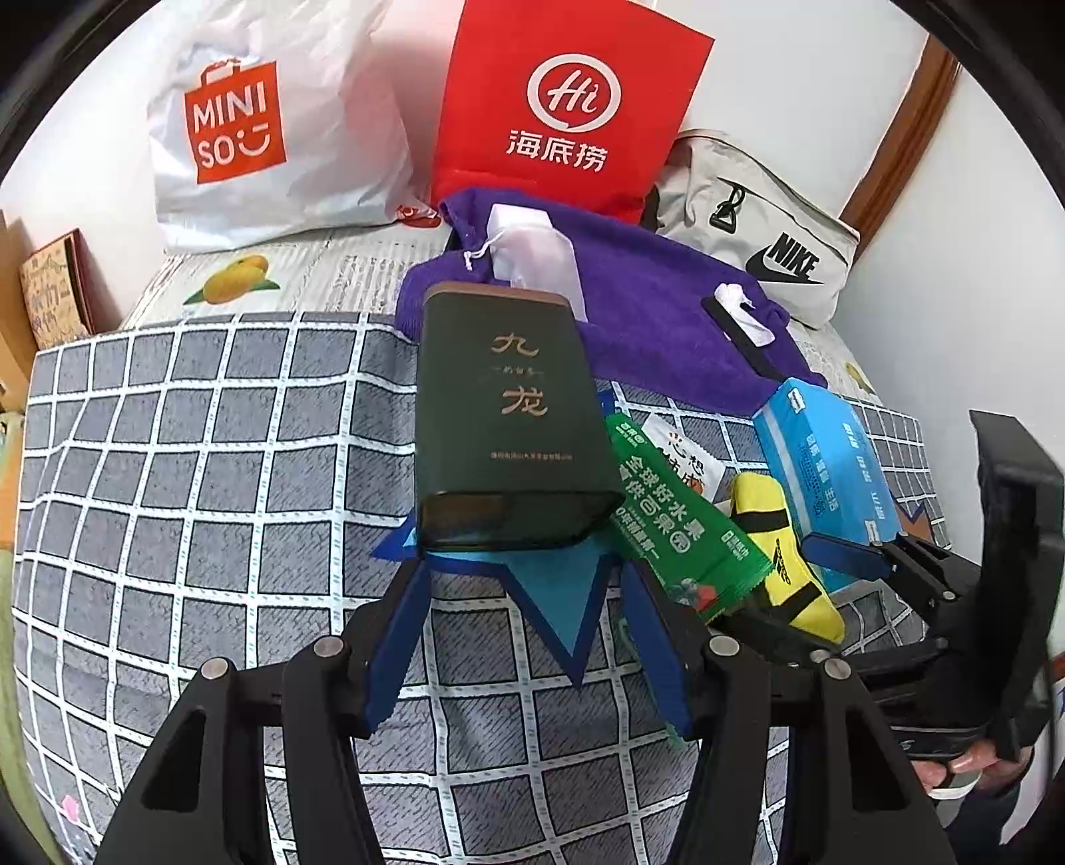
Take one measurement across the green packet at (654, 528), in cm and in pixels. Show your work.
Real size ≈ 4.5 cm
Edge pixels: (627, 557), (693, 490)
Size in pixels = √((693 - 627)² + (557 - 490)²) = 94 px
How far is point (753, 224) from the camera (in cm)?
35.8
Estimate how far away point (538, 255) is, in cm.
27.2
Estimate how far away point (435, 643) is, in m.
0.159
